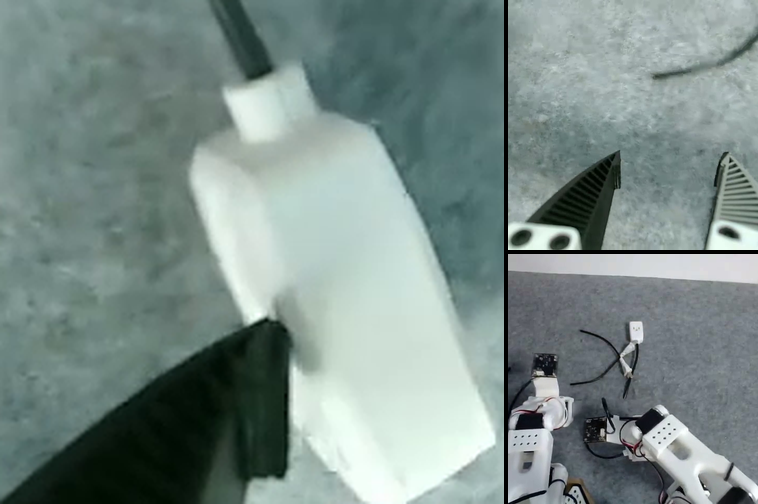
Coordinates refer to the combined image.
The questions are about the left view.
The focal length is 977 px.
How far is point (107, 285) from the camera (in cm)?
14.6
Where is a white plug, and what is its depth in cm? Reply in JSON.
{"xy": [337, 288], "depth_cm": 11.4}
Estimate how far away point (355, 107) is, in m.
0.14
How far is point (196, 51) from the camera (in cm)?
13.1
